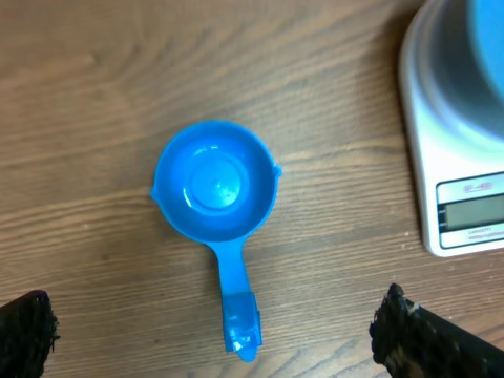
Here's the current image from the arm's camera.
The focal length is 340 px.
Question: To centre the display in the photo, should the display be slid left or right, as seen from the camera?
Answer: left

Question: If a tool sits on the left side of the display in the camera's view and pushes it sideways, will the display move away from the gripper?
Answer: yes

